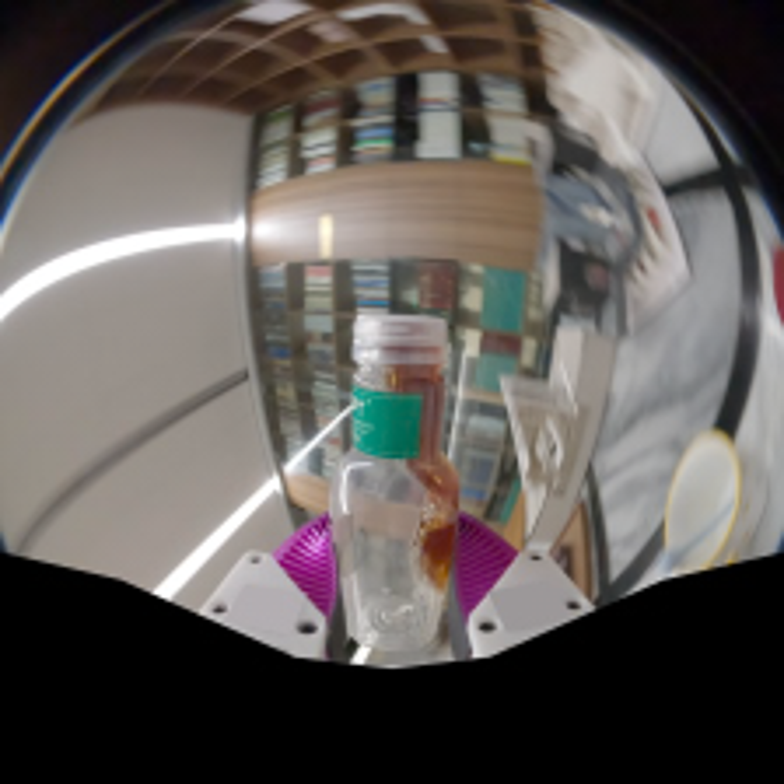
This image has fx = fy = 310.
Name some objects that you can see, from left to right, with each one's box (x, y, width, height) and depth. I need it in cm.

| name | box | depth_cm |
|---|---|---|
| bookshelf | [256, 259, 290, 287] | 249.2 |
| book | [416, 262, 42, 56] | 199.9 |
| book | [476, 354, 46, 38] | 211.0 |
| book | [480, 266, 45, 66] | 190.8 |
| book | [480, 332, 42, 25] | 201.7 |

